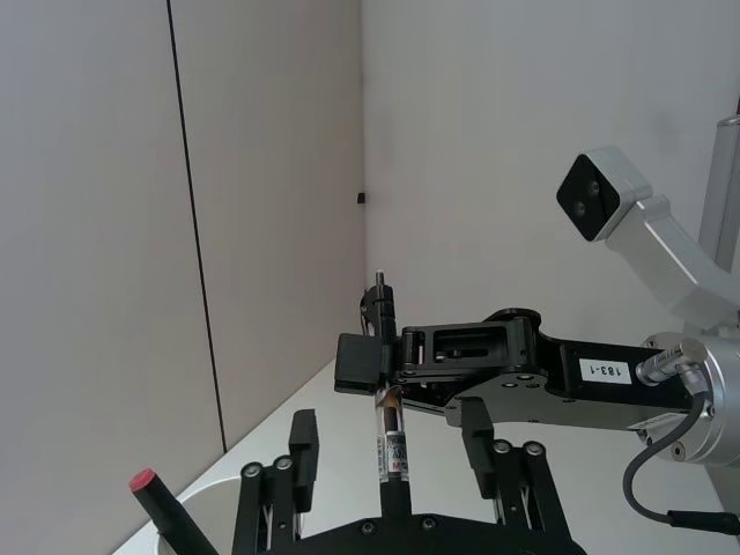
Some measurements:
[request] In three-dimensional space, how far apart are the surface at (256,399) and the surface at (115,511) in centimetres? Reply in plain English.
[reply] About 20.0 cm.
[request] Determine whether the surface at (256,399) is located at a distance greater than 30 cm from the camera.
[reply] Yes
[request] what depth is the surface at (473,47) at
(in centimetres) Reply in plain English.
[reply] I'd estimate 69.0 cm.
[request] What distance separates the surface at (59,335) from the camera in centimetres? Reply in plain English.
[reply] Looks like 33.8 cm.
